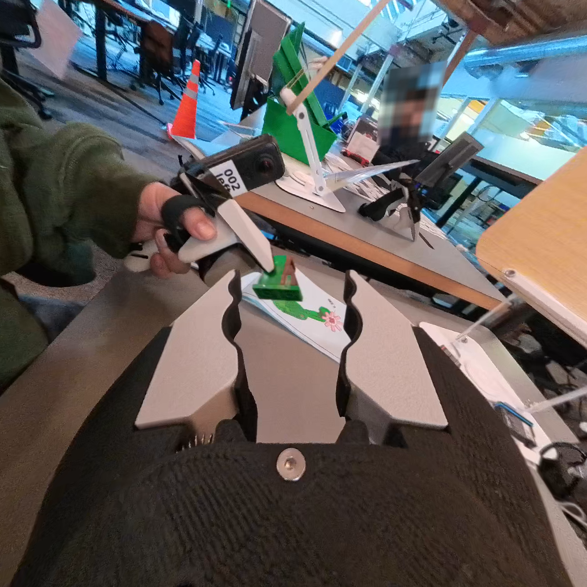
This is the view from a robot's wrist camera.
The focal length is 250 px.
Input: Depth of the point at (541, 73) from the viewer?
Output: From where the picture was taken, the point at (541, 73) is about 4.06 m away.
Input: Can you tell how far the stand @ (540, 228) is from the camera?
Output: From the lens, the stand @ (540, 228) is about 0.36 m away.
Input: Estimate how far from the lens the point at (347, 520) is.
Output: Looking through the camera, the point at (347, 520) is about 0.04 m away.
